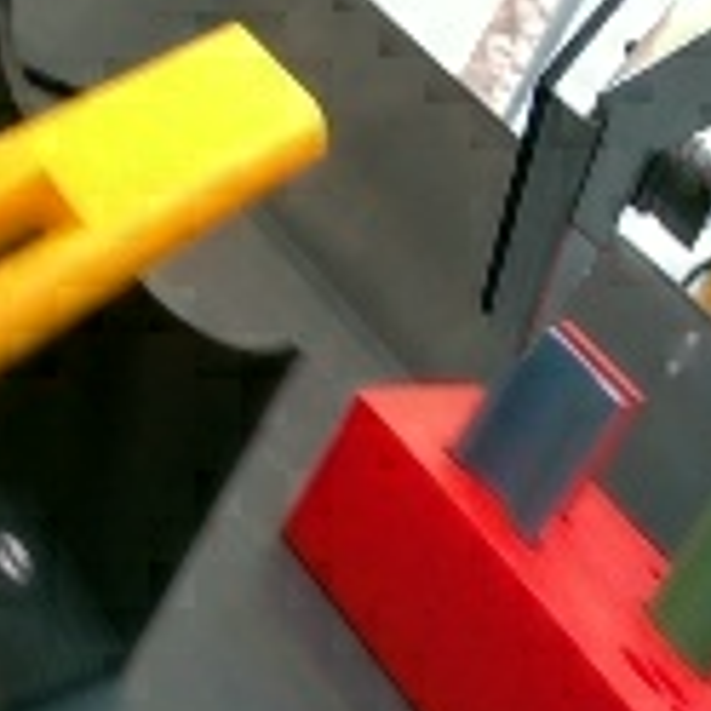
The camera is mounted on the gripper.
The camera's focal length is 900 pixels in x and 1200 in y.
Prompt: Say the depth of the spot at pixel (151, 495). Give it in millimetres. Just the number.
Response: 209

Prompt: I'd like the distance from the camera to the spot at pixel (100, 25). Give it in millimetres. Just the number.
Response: 545

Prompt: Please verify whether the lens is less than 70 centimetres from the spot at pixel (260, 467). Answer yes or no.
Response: yes

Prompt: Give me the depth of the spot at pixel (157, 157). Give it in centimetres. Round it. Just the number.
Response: 21

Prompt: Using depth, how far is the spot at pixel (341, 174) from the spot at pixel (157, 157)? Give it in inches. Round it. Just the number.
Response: 18

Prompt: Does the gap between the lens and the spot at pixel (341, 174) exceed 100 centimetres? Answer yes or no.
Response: no

